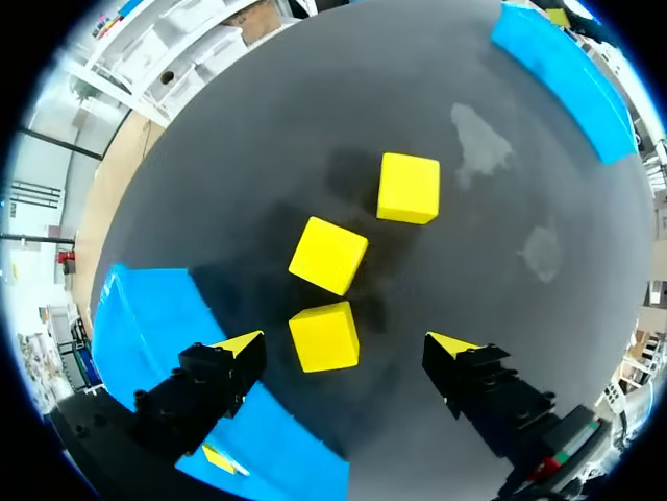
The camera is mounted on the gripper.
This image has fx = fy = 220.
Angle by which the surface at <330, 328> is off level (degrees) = 5
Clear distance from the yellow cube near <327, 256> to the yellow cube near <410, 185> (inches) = 0.6
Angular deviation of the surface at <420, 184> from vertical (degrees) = 89
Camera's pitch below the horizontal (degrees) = 81
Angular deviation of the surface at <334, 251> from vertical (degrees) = 88
